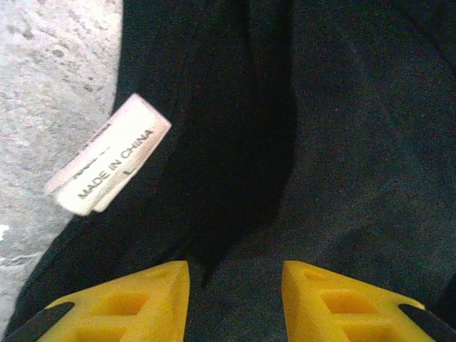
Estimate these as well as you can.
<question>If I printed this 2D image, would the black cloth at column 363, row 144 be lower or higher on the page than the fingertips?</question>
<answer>higher</answer>
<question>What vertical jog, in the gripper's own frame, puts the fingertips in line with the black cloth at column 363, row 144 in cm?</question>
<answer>up 2.7</answer>
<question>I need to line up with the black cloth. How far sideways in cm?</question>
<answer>right 6.0</answer>
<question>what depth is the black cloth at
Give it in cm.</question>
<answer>13.0</answer>
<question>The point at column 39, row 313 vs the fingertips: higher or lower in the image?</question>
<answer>lower</answer>
